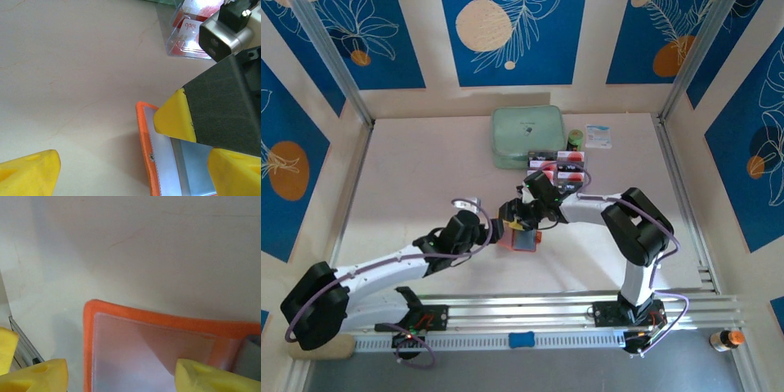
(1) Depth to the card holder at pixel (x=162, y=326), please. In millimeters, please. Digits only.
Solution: 115
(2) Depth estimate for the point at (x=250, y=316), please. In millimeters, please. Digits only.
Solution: 89
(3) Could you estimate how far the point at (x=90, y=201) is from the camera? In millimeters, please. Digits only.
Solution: 149
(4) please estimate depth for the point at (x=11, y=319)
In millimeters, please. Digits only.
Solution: 579
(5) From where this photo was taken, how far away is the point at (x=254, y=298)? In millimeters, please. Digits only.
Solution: 86
